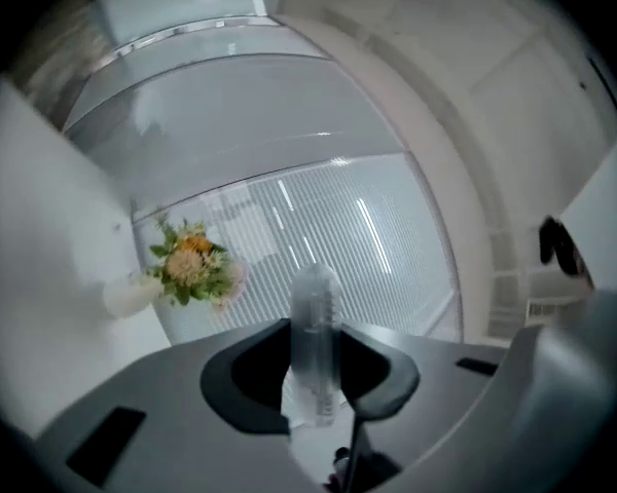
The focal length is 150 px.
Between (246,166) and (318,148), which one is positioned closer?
(246,166)

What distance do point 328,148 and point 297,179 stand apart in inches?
9.55

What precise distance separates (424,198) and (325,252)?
2.519 feet

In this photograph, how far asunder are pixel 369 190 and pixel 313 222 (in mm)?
340

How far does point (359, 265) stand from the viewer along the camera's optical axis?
0.626m

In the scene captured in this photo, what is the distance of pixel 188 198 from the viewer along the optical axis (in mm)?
459

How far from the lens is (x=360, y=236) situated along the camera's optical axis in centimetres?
64.1

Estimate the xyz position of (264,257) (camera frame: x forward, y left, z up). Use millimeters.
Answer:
(522, 151, -38)

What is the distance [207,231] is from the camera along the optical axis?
1.537 ft

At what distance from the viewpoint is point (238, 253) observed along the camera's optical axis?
0.497m

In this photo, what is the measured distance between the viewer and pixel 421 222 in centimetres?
77.9

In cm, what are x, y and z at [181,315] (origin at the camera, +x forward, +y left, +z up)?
(41.7, 43.6, -24.1)

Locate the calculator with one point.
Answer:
(314, 321)

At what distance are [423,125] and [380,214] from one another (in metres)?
1.158

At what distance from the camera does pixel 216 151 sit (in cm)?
50.1

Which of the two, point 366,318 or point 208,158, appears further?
point 366,318

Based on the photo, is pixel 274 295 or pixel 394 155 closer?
pixel 274 295

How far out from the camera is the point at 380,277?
651 mm
